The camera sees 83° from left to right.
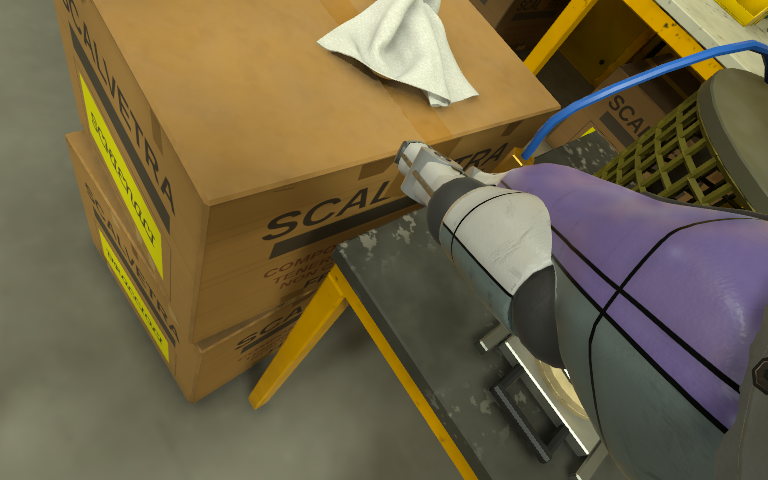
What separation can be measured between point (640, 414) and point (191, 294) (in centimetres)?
46.0

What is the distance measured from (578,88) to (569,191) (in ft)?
6.11

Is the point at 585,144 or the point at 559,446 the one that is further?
the point at 585,144

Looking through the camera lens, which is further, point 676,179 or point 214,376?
point 214,376

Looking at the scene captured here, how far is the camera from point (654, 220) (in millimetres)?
71

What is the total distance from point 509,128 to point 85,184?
25.61 inches

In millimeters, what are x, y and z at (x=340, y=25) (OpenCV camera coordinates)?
(-49, -242, 492)

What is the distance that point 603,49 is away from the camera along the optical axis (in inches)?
70.53

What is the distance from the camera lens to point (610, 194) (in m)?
0.09

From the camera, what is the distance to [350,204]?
0.47m

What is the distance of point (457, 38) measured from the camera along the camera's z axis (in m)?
0.58

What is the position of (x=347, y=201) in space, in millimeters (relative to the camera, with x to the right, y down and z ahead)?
(-38, -40, 457)

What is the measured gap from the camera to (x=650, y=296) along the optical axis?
62 millimetres

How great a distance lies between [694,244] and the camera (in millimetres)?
62

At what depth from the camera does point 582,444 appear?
1.203 ft

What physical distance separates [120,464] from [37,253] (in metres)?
0.44

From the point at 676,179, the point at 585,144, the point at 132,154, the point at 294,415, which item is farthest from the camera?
the point at 294,415

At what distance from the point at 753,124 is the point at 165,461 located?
3.052 ft

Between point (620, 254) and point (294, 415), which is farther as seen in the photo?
point (294, 415)

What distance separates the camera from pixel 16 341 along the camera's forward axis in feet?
2.54

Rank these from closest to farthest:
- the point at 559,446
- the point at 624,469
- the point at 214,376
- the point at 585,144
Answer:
the point at 624,469
the point at 559,446
the point at 585,144
the point at 214,376

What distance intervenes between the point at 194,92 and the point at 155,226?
0.19 m

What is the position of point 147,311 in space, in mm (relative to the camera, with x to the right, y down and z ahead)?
(-407, 123, 751)
